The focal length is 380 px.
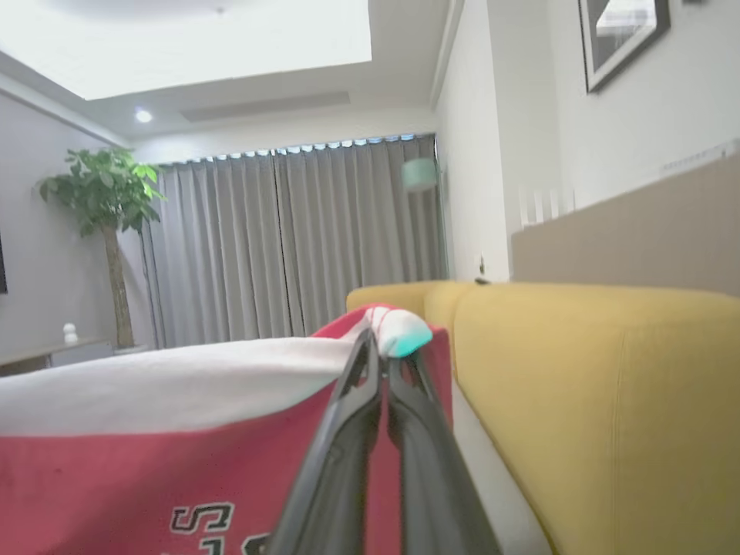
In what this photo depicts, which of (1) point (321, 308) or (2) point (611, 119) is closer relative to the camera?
(2) point (611, 119)

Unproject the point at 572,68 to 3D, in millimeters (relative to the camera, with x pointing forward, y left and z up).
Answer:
(1591, -837, 864)

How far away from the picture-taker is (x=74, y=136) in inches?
120.74

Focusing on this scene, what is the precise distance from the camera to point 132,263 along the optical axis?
3612 millimetres

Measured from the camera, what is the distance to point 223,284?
3742mm

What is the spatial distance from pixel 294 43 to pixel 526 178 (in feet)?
6.031

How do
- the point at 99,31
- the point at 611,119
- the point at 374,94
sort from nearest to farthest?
the point at 611,119
the point at 99,31
the point at 374,94

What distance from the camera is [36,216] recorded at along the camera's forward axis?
2.640m

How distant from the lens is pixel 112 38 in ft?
7.791

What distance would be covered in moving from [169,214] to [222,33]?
190.0cm

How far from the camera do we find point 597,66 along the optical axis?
4.441 ft

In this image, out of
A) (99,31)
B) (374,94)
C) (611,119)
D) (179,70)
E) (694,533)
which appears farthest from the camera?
(374,94)

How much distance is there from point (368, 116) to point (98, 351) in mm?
2914

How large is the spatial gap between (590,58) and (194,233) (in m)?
3.460

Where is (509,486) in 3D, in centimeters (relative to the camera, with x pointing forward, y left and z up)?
(65.9, -25.6, -38.3)

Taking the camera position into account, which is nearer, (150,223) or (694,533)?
(694,533)

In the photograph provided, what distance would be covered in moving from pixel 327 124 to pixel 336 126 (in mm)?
88

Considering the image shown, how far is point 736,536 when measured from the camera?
0.428 metres

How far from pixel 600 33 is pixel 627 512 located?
1.517 m

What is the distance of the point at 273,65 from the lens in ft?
9.345

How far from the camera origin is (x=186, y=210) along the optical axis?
3.771 m

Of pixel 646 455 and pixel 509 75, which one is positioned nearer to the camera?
pixel 646 455

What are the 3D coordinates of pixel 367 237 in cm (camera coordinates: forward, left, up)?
(369.9, 2.1, 37.6)
